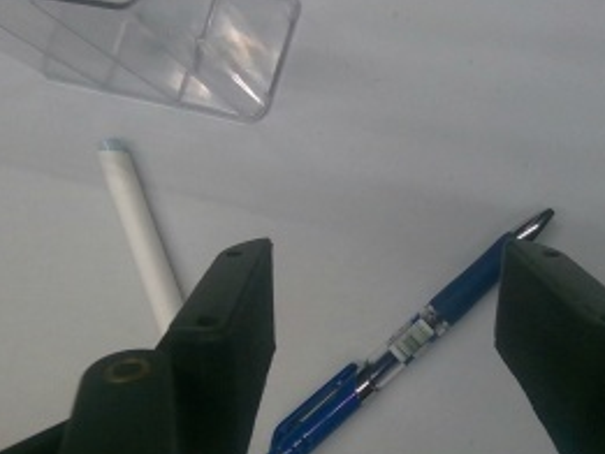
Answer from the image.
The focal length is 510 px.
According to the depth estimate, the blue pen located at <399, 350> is 6.9 in from the camera.
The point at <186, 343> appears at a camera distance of 2.7 in.
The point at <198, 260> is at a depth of 8.5 in.
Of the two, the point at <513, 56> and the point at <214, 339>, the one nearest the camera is the point at <214, 339>.
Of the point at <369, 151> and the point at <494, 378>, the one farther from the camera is the point at <369, 151>.
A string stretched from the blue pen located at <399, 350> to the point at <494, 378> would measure 1.4 in.
